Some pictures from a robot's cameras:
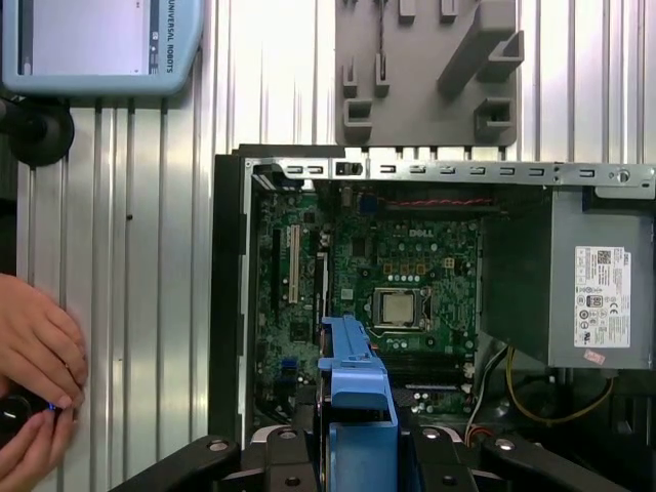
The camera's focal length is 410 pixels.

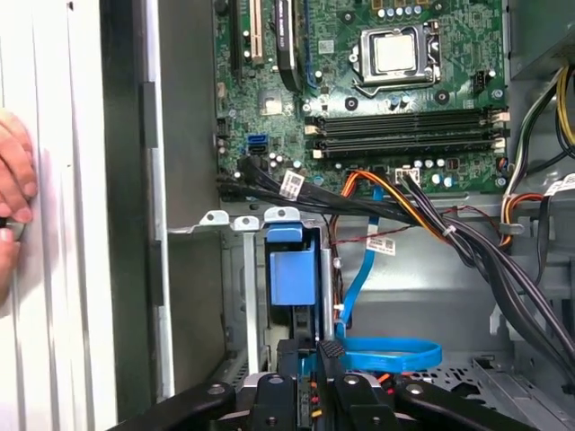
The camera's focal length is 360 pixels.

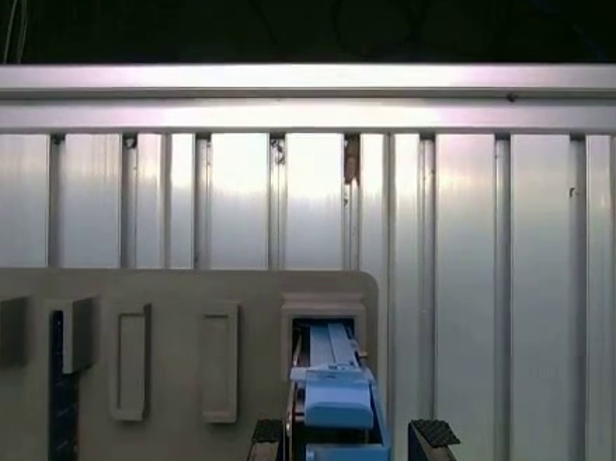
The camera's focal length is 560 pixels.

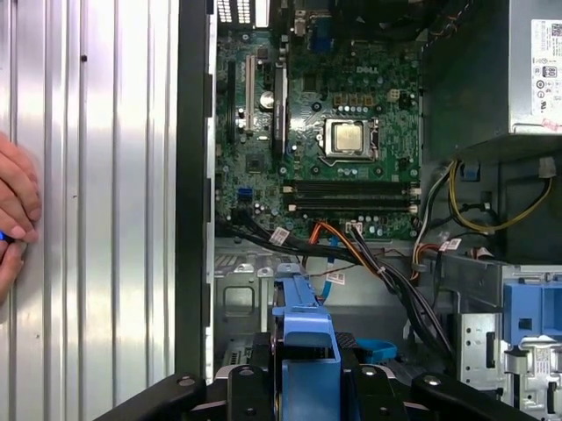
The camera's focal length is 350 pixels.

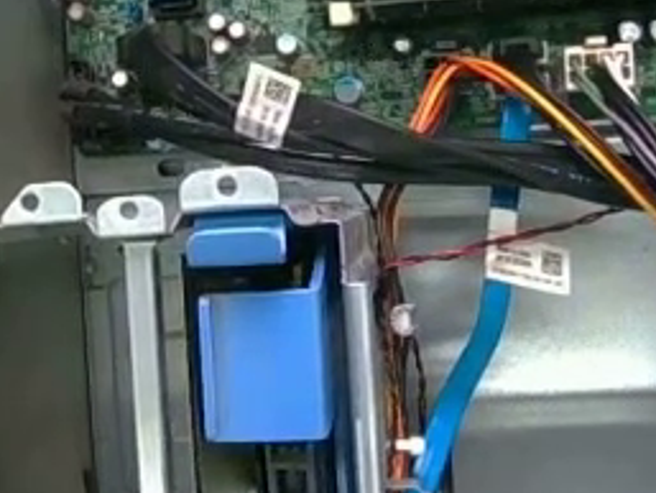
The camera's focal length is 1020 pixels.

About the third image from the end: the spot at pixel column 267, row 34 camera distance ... 113.5 cm
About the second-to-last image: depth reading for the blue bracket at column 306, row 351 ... 12.1 cm
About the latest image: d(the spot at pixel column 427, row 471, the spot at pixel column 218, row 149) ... 9.9 cm
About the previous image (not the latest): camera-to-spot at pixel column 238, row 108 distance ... 40.4 cm
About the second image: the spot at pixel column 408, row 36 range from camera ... 29.6 cm
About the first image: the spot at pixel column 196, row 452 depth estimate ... 10.4 cm
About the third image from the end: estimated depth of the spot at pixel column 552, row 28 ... 112.4 cm
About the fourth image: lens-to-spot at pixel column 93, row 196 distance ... 41.7 cm
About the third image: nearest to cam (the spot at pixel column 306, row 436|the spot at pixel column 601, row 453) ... The spot at pixel column 306, row 436
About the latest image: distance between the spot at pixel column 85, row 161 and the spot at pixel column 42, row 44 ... 4.8 cm
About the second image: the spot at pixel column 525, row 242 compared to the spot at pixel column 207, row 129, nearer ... The spot at pixel column 525, row 242
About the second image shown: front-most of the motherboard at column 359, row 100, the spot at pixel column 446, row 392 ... The spot at pixel column 446, row 392
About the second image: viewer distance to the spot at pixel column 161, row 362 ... 17.3 cm
